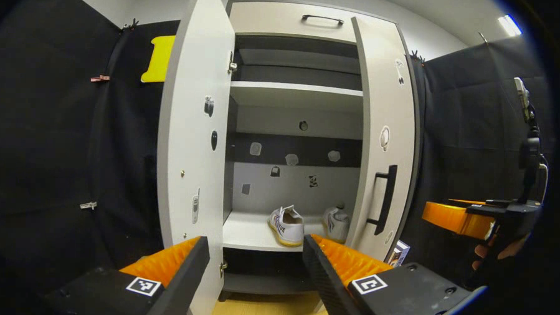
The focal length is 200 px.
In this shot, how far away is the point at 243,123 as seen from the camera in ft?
2.33

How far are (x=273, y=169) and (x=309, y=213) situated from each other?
0.24 m

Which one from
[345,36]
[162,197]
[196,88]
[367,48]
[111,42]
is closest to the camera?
[162,197]

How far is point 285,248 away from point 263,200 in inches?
11.51

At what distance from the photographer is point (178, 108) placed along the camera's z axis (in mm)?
192

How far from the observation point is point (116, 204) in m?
0.71

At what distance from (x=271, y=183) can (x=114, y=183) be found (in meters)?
0.75

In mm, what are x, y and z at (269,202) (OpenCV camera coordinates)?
(-37, 194, 740)

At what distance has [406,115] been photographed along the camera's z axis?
391 mm

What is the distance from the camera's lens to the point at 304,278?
0.55 meters

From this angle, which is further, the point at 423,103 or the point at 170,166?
the point at 423,103

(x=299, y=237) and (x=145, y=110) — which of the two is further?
(x=145, y=110)

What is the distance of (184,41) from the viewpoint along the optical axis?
0.556 ft

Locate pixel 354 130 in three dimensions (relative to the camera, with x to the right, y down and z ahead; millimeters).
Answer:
(297, -117, 740)

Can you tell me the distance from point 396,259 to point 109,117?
51.73 inches

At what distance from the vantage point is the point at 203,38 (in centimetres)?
22.0

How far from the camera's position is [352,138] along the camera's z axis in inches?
29.21

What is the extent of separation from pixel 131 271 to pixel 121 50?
120.6 centimetres

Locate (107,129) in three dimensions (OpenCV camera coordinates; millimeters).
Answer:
(-821, -140, 682)

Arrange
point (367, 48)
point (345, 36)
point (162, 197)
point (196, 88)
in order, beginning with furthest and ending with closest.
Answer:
1. point (345, 36)
2. point (367, 48)
3. point (196, 88)
4. point (162, 197)

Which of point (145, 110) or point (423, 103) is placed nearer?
point (423, 103)

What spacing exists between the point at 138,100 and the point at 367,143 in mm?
954

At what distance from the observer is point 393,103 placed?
0.38 m
